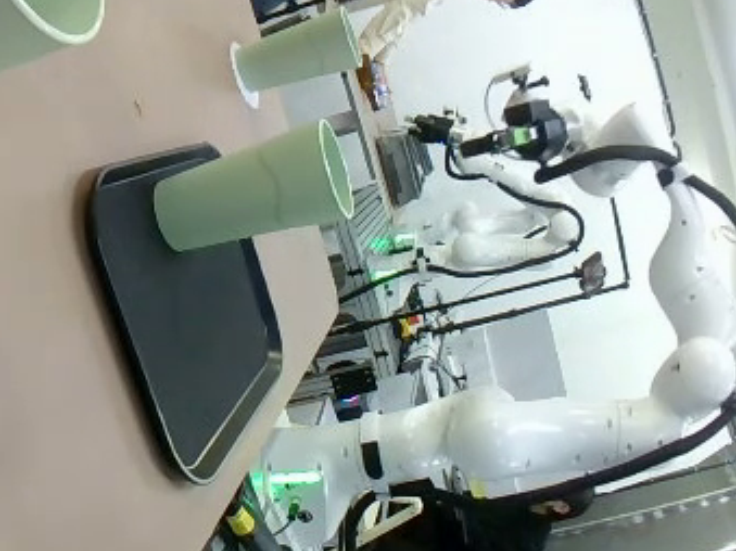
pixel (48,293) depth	46.9 centimetres
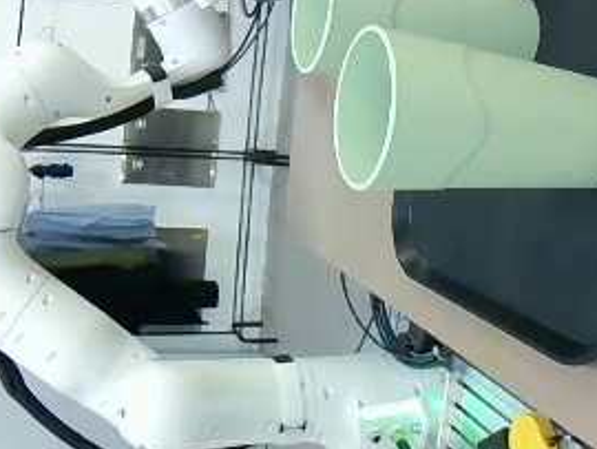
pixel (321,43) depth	48.8 centimetres
